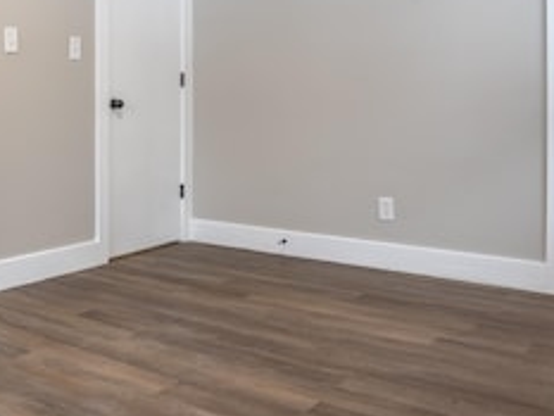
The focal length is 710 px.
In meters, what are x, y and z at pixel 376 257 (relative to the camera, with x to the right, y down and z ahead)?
(0.51, 0.25, 4.26)

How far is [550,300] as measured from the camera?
3791mm

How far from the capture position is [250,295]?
3.56 meters

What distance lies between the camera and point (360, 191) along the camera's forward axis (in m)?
4.26

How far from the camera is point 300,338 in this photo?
2.99 meters

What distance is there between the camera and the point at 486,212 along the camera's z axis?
13.1ft

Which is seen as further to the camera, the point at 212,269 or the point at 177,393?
the point at 212,269

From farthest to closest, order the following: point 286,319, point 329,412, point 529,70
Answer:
1. point 529,70
2. point 286,319
3. point 329,412

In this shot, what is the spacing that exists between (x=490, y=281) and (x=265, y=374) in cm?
179

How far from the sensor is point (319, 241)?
14.4 feet

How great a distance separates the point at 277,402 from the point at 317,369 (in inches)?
13.5

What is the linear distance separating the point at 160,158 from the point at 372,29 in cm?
149

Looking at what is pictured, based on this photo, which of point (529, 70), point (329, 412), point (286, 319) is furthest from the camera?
point (529, 70)

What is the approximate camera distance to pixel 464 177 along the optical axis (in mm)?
4023

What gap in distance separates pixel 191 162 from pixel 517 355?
2.36 m

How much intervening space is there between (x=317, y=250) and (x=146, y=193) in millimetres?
1064

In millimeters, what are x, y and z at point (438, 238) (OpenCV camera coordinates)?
(800, 132, 4116)

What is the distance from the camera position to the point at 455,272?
4080 millimetres

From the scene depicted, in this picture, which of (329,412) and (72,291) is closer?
(329,412)

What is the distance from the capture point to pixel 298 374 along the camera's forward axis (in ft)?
8.59

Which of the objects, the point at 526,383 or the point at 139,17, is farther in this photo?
the point at 139,17

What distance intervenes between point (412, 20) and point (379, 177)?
880 mm

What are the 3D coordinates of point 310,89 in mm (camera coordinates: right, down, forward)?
(178, -716, 4311)
